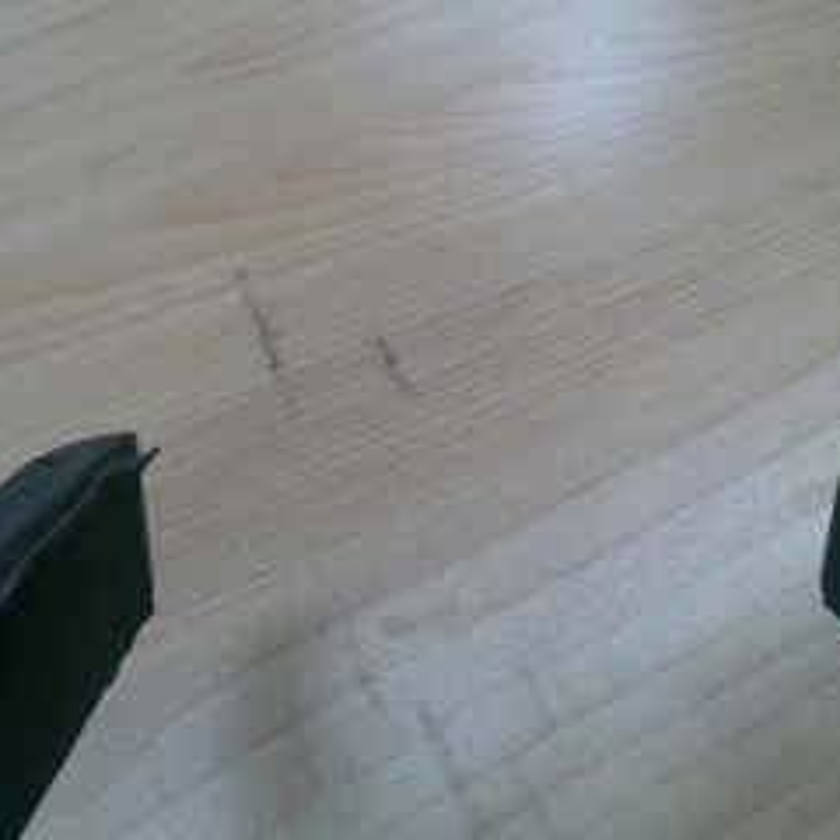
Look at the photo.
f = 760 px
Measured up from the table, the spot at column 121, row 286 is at 0 millimeters.
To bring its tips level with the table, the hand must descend 20 millimeters.
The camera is 122 millimeters above the table.
